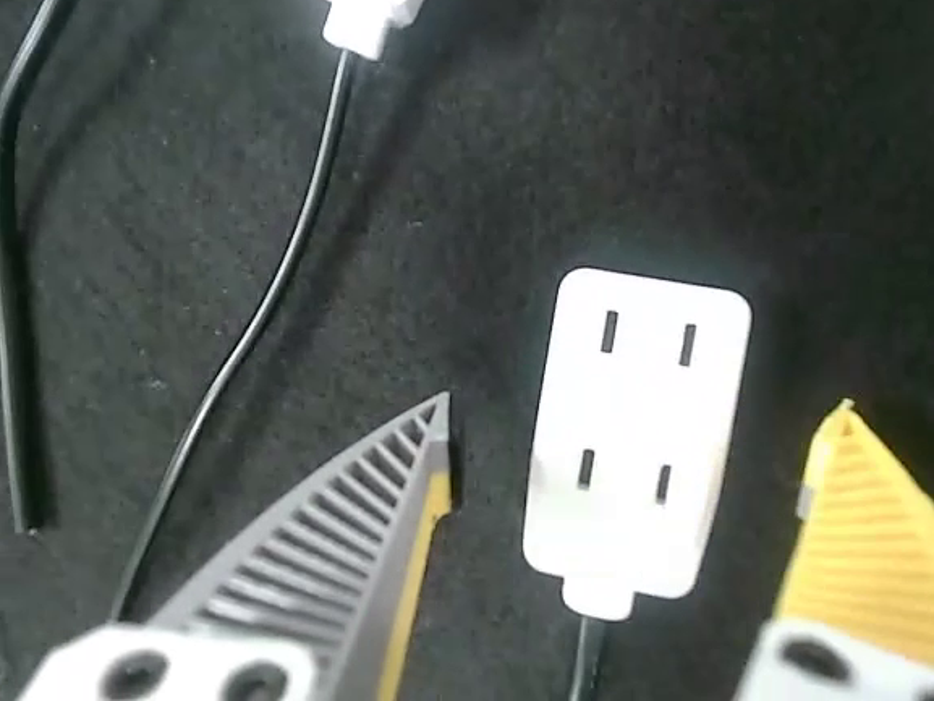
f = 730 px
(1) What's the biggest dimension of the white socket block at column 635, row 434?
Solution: 5.6cm
